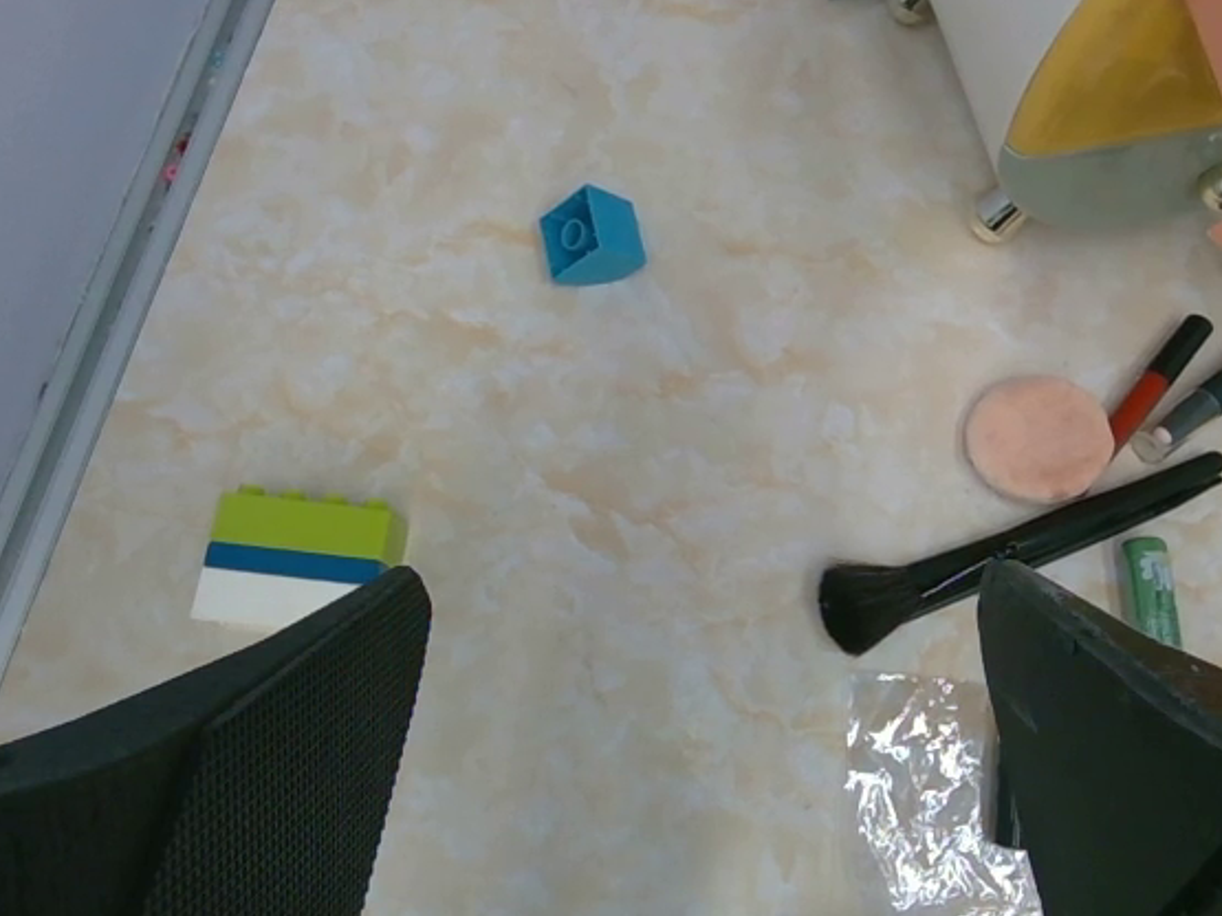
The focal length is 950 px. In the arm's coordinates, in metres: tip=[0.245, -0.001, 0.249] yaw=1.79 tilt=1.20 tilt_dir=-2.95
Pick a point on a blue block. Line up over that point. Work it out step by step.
Blue block: pixel (593, 236)
Spot straight below the gripper: (661, 705)
Error right in the image: about -0.033 m
Error up in the image: about 0.191 m
Image right, in the arm's axes = (cos(yaw), sin(yaw)) = (cos(1.79), sin(1.79)) = (-0.217, 0.976)
Image up, in the arm's axes = (-sin(yaw), cos(yaw)) = (-0.976, -0.217)
Move = error right * image right + error up * image up = -0.033 * (-0.217, 0.976) + 0.191 * (-0.976, -0.217) = (-0.179, -0.074) m
New position = tip + move = (0.245, -0.001) + (-0.179, -0.074) = (0.066, -0.075) m
Length of the move = sqrt((-0.179)^2 + (-0.074)^2) = 0.194 m
Lined up before the move (within 0.02 m)? 0.194 >= 0.02, so no
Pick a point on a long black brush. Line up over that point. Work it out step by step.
Long black brush: pixel (1031, 540)
Spot straight below the gripper: (661, 705)
Error right in the image: about 0.150 m
Error up in the image: about 0.066 m
Image right, in the arm's axes = (cos(yaw), sin(yaw)) = (cos(1.79), sin(1.79)) = (-0.217, 0.976)
Image up, in the arm's axes = (-sin(yaw), cos(yaw)) = (-0.976, -0.217)
Move = error right * image right + error up * image up = 0.150 * (-0.217, 0.976) + 0.066 * (-0.976, -0.217) = (-0.097, 0.132) m
New position = tip + move = (0.245, -0.001) + (-0.097, 0.132) = (0.148, 0.131) m
Length of the move = sqrt((-0.097)^2 + 0.132^2) = 0.164 m
Lined up before the move (within 0.02 m)? 0.164 >= 0.02, so no
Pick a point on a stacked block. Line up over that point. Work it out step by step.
Stacked block: pixel (289, 560)
Spot straight below the gripper: (661, 705)
Error right in the image: about -0.138 m
Error up in the image: about 0.047 m
Image right, in the arm's axes = (cos(yaw), sin(yaw)) = (cos(1.79), sin(1.79)) = (-0.217, 0.976)
Image up, in the arm's axes = (-sin(yaw), cos(yaw)) = (-0.976, -0.217)
Move = error right * image right + error up * image up = -0.138 * (-0.217, 0.976) + 0.047 * (-0.976, -0.217) = (-0.016, -0.145) m
New position = tip + move = (0.245, -0.001) + (-0.016, -0.145) = (0.229, -0.146) m
Length of the move = sqrt((-0.016)^2 + (-0.145)^2) = 0.146 m
Lined up before the move (within 0.02 m)? 0.146 >= 0.02, so no
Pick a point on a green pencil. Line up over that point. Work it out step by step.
Green pencil: pixel (1150, 589)
Spot straight below the gripper: (661, 705)
Error right in the image: about 0.195 m
Error up in the image: about 0.046 m
Image right, in the arm's axes = (cos(yaw), sin(yaw)) = (cos(1.79), sin(1.79)) = (-0.217, 0.976)
Image up, in the arm's axes = (-sin(yaw), cos(yaw)) = (-0.976, -0.217)
Move = error right * image right + error up * image up = 0.195 * (-0.217, 0.976) + 0.046 * (-0.976, -0.217) = (-0.087, 0.180) m
New position = tip + move = (0.245, -0.001) + (-0.087, 0.180) = (0.158, 0.179) m
Length of the move = sqrt((-0.087)^2 + 0.180^2) = 0.200 m
Lined up before the move (within 0.02 m)? 0.200 >= 0.02, so no
